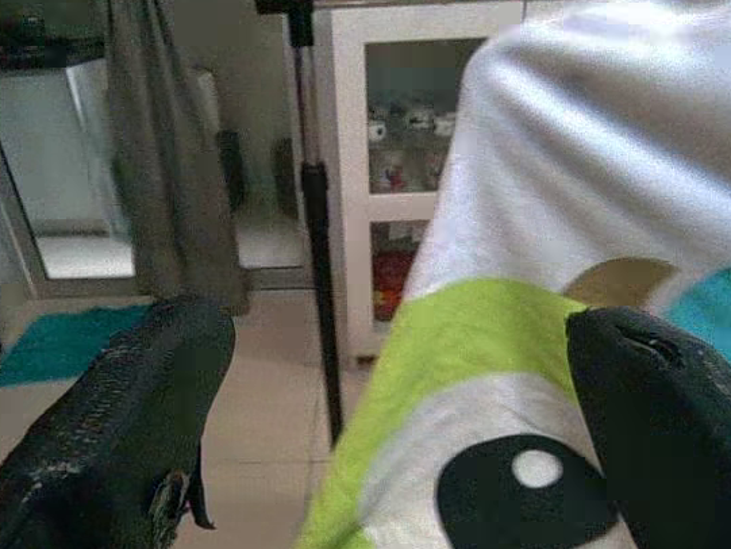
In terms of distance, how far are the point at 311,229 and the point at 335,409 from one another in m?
0.256

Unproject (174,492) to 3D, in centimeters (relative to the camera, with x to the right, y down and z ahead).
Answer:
(-2.4, 2.7, 6.7)

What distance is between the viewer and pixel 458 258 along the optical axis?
0.847 ft

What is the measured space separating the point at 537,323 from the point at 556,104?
0.304 feet

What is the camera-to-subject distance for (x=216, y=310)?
9.9 centimetres

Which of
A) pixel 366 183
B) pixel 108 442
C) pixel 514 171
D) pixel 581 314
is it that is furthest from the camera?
pixel 366 183

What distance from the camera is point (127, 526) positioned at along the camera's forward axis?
0.202ft

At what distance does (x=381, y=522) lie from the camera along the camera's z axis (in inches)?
12.02

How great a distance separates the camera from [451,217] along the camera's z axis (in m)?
0.254

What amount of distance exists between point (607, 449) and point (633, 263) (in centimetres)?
14.3

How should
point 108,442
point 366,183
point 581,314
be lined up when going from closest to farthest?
point 108,442 < point 581,314 < point 366,183

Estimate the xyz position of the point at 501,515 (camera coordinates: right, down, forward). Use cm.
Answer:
(7.1, 12.5, 28.4)

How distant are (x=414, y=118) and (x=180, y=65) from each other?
20.48 inches

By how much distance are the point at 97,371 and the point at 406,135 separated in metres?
1.058

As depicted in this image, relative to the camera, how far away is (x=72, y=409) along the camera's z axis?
2.56 inches

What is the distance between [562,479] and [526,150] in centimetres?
16.2

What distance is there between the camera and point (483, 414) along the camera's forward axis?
27.1 cm

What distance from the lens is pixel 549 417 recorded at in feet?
0.858

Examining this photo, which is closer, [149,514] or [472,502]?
[149,514]

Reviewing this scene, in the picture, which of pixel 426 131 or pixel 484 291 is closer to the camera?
pixel 484 291

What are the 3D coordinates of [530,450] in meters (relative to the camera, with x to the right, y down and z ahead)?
(0.082, 0.088, 0.273)

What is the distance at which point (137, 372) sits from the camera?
69mm

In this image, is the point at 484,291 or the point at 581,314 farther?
the point at 484,291
